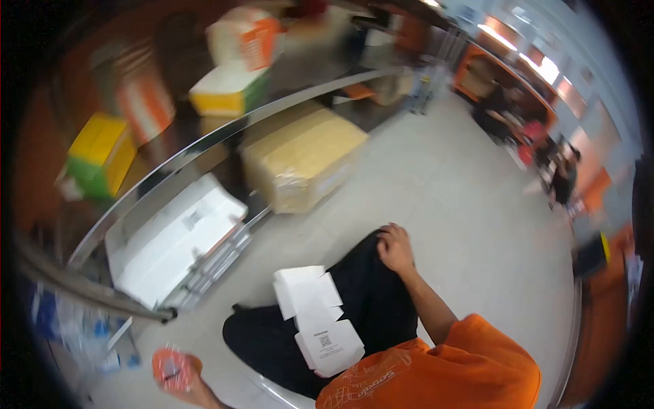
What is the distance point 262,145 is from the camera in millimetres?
527

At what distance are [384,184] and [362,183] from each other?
134 mm

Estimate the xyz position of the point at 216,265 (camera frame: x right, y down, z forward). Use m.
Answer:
(-0.305, 0.156, 0.481)

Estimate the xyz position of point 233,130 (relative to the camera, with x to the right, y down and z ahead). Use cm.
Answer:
(-18.6, -14.6, 34.9)

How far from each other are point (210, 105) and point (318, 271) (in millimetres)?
506

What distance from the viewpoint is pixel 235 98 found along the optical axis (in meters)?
0.297

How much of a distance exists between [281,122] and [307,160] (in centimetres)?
16.6

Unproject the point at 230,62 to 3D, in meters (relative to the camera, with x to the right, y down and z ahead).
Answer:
(-0.202, -0.288, 0.308)

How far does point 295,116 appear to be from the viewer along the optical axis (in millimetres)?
631

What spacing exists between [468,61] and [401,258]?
2.755 metres

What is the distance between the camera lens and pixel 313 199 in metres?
0.657

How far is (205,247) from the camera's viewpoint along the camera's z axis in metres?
0.368

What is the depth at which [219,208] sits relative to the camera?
1.366 ft

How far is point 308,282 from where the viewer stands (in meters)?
0.555

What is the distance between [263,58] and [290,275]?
534mm

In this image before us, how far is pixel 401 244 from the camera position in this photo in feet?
1.729

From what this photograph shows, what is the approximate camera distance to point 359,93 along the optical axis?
973 mm
